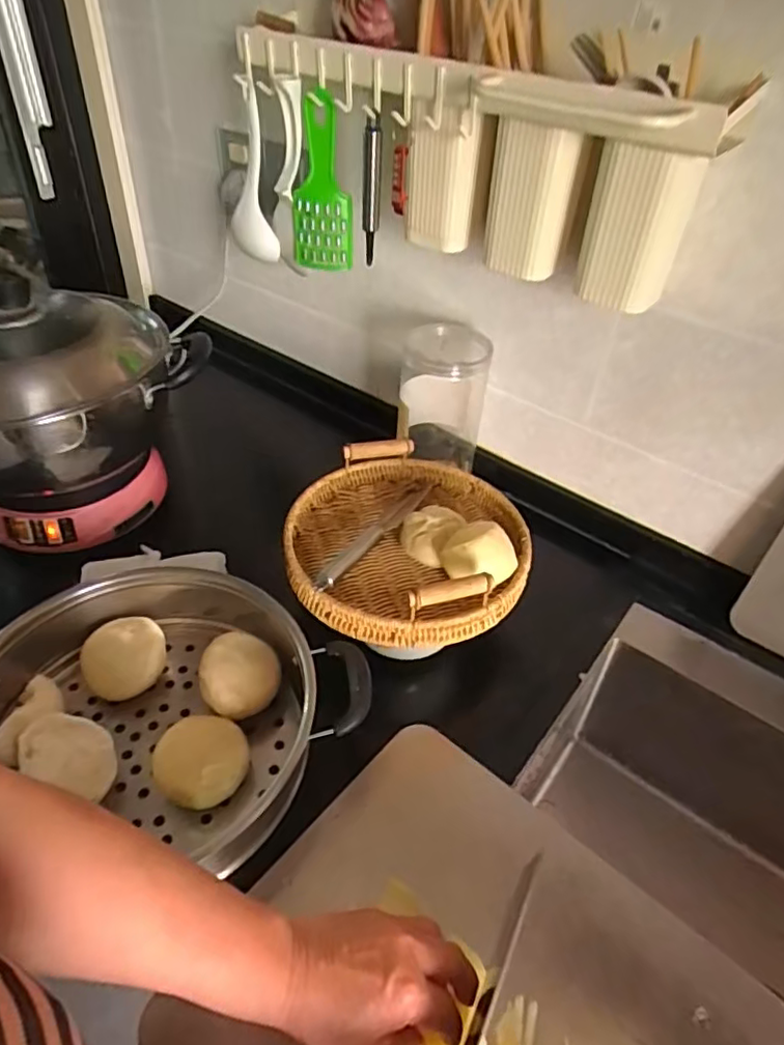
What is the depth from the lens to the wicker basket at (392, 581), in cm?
60.6
